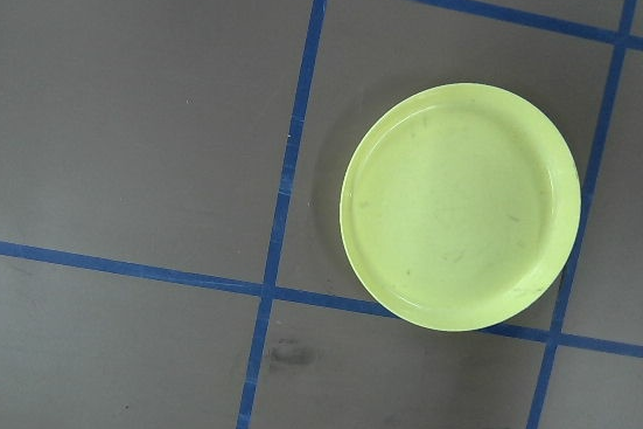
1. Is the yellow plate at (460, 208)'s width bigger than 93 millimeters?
yep
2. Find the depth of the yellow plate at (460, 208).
roughly 419 millimeters
